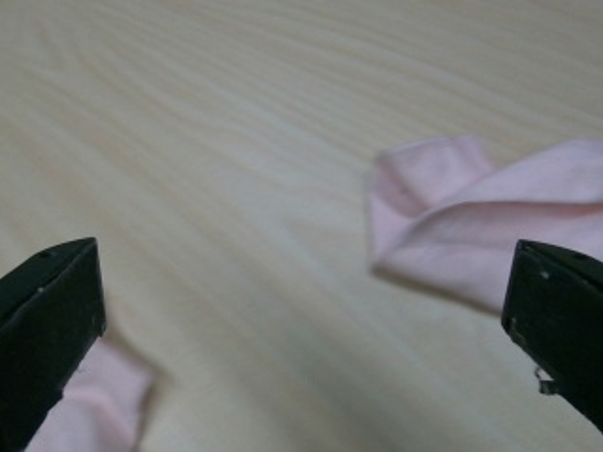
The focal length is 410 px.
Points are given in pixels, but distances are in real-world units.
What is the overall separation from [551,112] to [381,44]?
0.096m

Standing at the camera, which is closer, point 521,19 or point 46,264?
point 46,264

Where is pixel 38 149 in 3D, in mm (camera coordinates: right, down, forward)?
(-157, -46, 230)

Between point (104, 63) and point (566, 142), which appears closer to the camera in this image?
point (566, 142)

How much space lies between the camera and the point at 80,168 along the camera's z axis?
0.726 ft

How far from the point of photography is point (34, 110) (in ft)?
0.801

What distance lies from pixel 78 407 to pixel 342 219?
5.56 inches

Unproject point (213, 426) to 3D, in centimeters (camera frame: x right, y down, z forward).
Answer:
(-3.5, 8.0, 16.1)

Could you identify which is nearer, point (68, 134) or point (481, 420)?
point (481, 420)

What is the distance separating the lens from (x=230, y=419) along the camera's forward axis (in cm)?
16.1

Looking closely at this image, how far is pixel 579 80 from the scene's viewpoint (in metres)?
0.222

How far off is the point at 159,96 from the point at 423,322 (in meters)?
0.191

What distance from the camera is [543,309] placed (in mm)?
80

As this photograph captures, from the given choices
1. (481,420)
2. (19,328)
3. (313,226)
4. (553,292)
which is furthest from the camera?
(313,226)

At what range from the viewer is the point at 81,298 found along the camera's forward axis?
0.074 meters

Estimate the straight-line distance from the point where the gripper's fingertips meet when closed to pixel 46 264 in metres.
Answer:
0.062

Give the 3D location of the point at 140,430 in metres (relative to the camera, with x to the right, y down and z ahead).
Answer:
(-0.066, 0.083, 0.160)

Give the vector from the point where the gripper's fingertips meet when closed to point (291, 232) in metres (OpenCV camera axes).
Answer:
(-0.004, -0.005, 0.083)

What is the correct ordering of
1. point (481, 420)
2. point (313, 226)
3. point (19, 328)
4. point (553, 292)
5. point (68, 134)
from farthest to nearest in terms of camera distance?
point (68, 134) > point (313, 226) > point (481, 420) > point (553, 292) > point (19, 328)

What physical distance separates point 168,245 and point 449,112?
0.159 metres

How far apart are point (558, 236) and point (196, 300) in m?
0.161

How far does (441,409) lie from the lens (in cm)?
16.0

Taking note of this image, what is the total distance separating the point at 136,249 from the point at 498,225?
0.557 ft

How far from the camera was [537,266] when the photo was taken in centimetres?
8.2

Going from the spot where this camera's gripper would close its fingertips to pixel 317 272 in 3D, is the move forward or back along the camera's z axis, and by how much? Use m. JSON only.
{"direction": "forward", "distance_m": 0.073}

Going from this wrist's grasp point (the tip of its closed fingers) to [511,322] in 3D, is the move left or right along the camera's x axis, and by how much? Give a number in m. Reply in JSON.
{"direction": "right", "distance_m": 0.045}

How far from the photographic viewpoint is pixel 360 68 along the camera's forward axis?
0.236 meters
